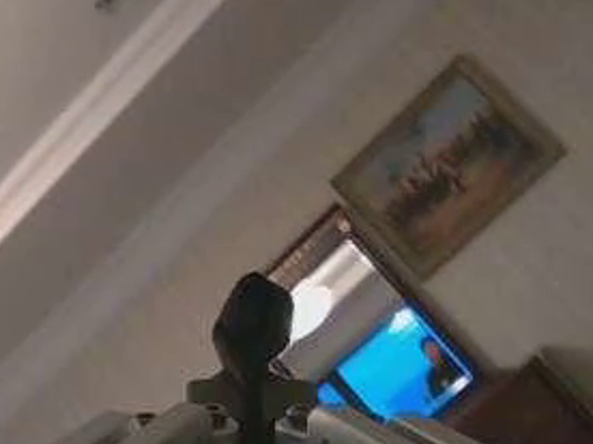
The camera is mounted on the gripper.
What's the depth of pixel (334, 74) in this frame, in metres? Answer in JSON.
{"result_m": 3.833}
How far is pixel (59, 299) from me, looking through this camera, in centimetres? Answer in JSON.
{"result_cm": 391.8}
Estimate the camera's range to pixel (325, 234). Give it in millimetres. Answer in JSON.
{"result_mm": 3758}
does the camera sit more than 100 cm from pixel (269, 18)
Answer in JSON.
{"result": true}
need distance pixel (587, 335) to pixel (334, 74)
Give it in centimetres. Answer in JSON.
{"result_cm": 153.0}
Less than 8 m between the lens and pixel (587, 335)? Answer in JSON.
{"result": true}
